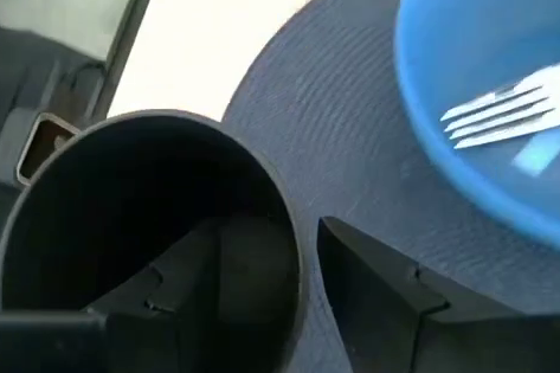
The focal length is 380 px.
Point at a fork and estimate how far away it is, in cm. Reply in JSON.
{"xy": [557, 95], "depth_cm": 17.4}
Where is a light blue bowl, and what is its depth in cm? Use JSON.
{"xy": [504, 11], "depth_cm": 18.7}
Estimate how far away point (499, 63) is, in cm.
19.7
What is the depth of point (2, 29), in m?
0.645
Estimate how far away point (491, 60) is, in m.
0.197
